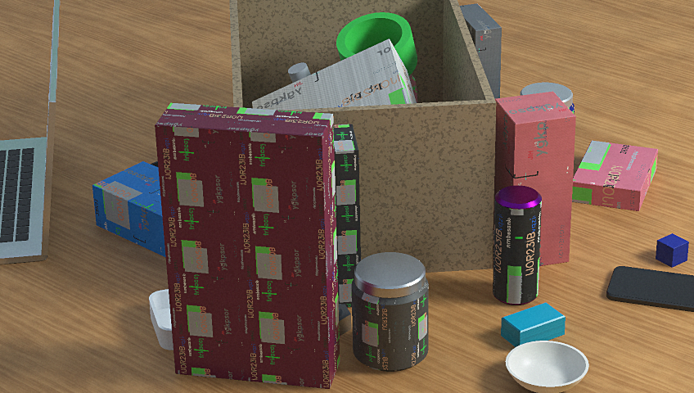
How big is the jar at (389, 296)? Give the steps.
True size ≈ 12.9 cm
Edge pixels: (389, 252), (389, 371)
Apparent size = 371 - 252 = 119 px
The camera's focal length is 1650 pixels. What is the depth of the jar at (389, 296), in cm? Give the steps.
Distance from the camera = focal length · true size / apparent size = 1650 · 12.9 / 119 = 178.9 cm
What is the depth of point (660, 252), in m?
1.994
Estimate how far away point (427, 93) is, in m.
2.307
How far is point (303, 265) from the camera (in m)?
1.707
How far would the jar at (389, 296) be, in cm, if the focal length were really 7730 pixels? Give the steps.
Distance from the camera = focal length · true size / apparent size = 7730 · 12.9 / 119 = 838.0 cm
